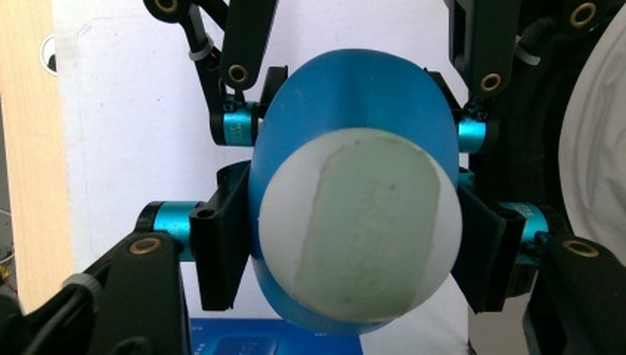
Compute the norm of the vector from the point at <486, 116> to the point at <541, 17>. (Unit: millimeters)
30 mm
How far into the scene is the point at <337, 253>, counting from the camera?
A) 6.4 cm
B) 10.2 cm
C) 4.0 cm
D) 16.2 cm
A
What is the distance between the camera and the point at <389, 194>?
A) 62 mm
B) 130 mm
A
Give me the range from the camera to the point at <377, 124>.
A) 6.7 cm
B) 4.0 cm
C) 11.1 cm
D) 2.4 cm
A
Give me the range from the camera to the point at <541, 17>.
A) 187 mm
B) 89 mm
B
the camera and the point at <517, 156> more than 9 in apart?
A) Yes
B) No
A
